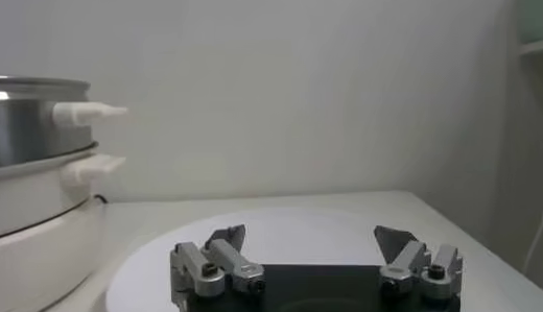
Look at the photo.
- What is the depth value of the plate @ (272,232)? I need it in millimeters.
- Looks like 480 mm.
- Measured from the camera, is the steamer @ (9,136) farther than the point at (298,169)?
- no
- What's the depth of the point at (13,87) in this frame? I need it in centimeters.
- About 29.8 cm.
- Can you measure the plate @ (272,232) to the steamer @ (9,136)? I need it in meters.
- ~0.310 m
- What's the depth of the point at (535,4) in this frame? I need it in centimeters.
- Depth: 63.6 cm.
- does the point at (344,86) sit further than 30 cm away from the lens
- yes
